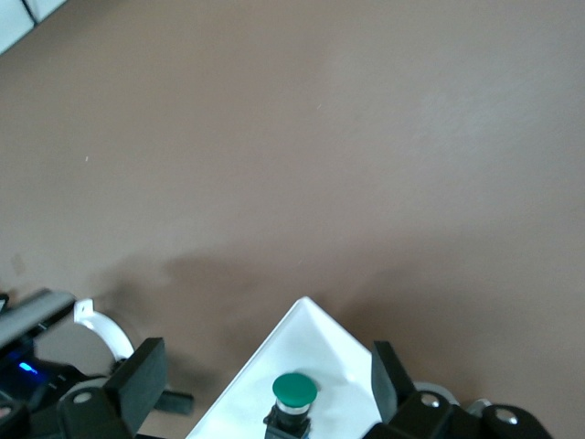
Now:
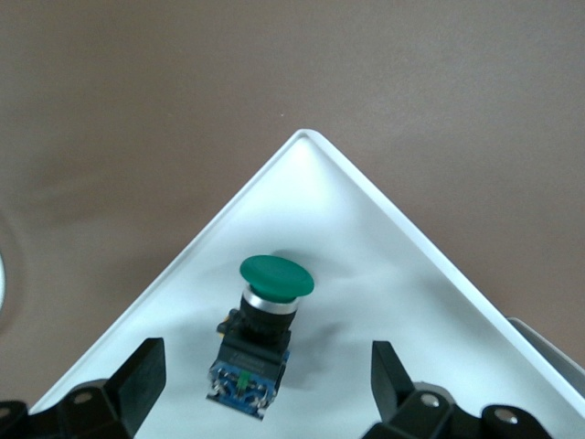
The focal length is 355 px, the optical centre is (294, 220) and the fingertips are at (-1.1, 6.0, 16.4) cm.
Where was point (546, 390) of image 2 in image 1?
out of view
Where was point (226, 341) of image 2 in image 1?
[268, 429]
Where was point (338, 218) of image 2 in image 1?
[330, 349]
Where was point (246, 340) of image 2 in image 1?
[280, 428]
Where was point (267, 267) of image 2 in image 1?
[288, 385]
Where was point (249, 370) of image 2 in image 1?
out of view
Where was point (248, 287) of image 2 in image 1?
[277, 398]
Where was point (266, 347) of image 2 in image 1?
[291, 433]
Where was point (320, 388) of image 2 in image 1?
out of view
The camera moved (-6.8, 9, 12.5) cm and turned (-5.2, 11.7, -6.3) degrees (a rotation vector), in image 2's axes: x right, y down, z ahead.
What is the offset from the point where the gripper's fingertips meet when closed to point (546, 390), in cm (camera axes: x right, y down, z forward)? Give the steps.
Match in image 1: out of view, so can't triangulate
Depth ≈ 21.5 cm
Right of the camera ≈ 15.4 cm
Down from the camera ≈ 10.4 cm
From the fingertips = (right, down, depth) − fingertips = (15.4, 10.4, 21.5) − (-1.1, 6.0, 16.4) = (16.5, 4.4, 5.1) cm
If I closed now, would that point be between the fingertips? no
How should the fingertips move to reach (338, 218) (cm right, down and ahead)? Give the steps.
Match in image 1: (330, 349)
Lens distortion: small
Corrected for the turn = (330, 349) rotated by (5.2, -11.7, 6.3) degrees = (245, 313)
Shift in y = 313 − 218 = 95 px
Pixels from centre = 313 − 220 = 93 px
Depth = (focal length × move down − pixels from centre × move ahead) ÷ shift = (355 × 9 − 93 × 12.5) ÷ 95 = (3195 − 1162.5) ÷ 95 = 2032.5 ÷ 95 = 21.4 cm
Right of the camera = (x − centre x) × depth ÷ focal length = (338 − 294) × 21.4 ÷ 355 = 2.7 cm
Down from the camera = (y − centre y) × depth ÷ focal length = (218 − 220) × 21.4 ÷ 355 = -0.1 cm
From the fingertips = (right, down, depth) − fingertips = (2.7, -0.1, 21.4) − (-1.1, 6.0, 16.4) = (3.8, -6.1, 5.0) cm
If I closed now, would that point be between the fingertips? no
